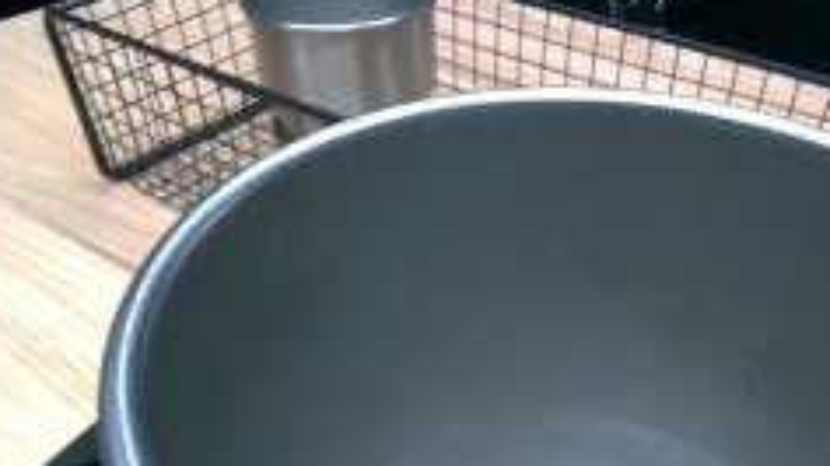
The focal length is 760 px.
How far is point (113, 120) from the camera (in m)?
0.39
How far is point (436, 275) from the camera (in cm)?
10.5
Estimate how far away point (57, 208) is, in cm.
33.6
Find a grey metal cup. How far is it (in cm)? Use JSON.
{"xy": [351, 33], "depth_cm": 28.0}
